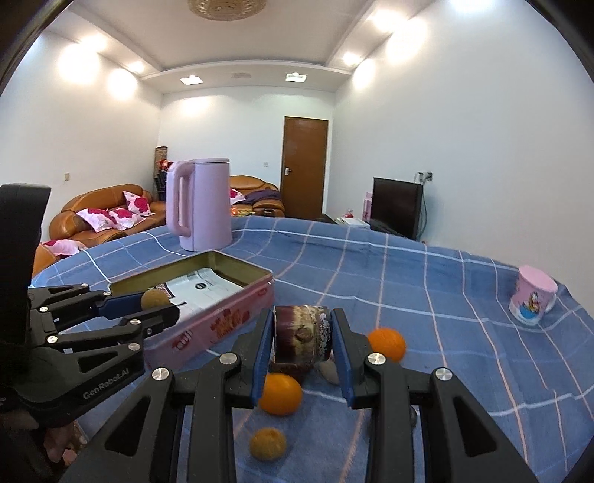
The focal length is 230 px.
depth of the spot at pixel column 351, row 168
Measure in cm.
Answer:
Roughly 315.3cm.
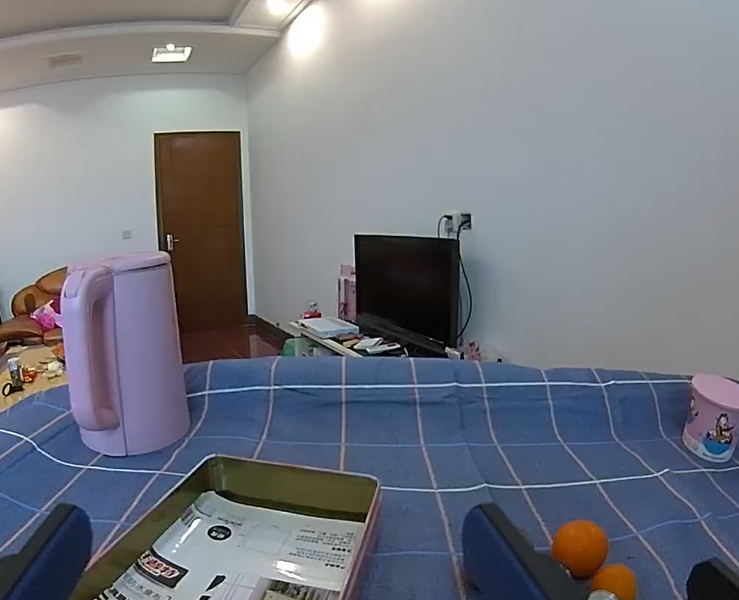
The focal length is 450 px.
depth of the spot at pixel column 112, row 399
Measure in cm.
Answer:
Roughly 39.9cm.
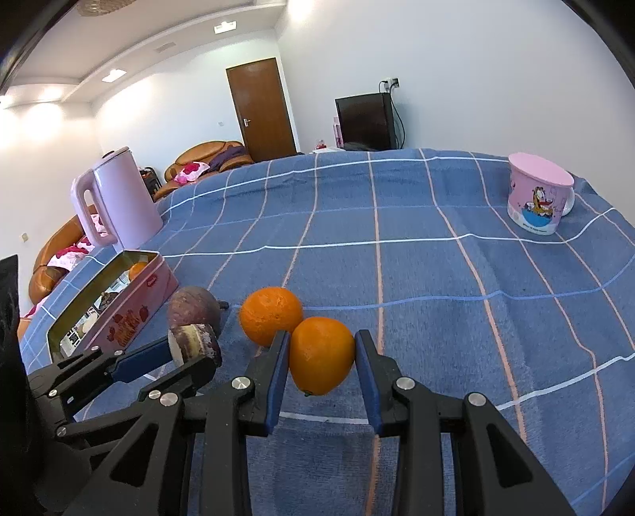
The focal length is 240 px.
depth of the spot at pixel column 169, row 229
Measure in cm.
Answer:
Roughly 43.3cm.
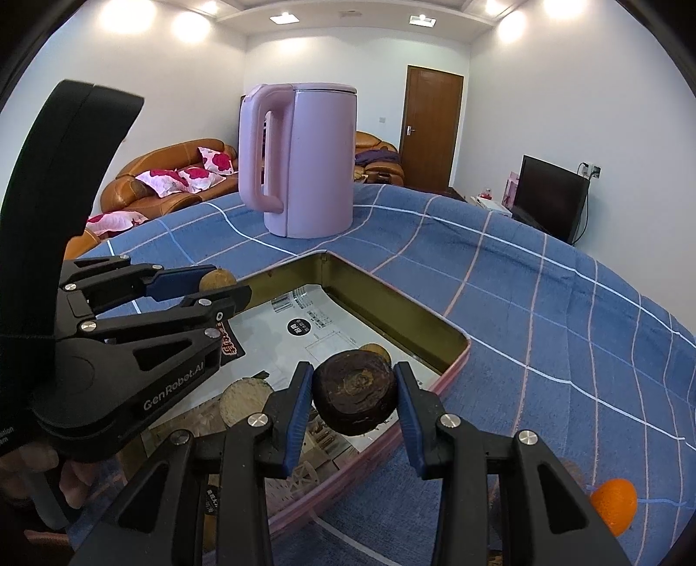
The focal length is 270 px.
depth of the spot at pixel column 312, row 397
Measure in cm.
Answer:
Roughly 10.9cm.
